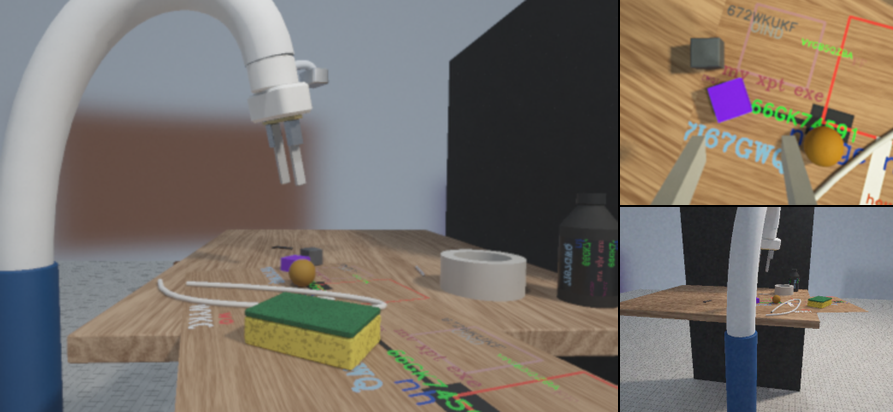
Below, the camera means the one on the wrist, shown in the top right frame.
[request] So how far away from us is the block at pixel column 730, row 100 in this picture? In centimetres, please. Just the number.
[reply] 28.4
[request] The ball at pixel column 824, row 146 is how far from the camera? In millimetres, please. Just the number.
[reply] 263
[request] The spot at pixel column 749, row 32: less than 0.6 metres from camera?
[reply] yes
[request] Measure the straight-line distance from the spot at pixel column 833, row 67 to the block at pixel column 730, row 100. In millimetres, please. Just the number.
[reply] 118
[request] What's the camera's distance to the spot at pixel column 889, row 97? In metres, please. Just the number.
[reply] 0.296
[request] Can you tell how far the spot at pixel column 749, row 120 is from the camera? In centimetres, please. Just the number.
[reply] 30.6
